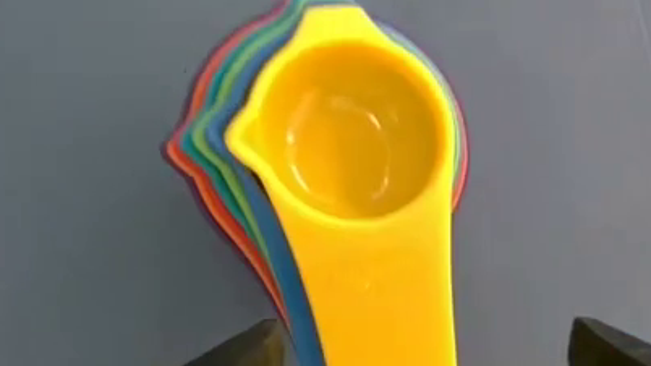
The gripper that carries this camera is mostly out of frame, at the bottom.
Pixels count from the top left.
Relative to the jaws and in their own frame, the yellow cup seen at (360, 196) is 1.8 centimetres left, 2.3 centimetres up and 4.0 centimetres forward.
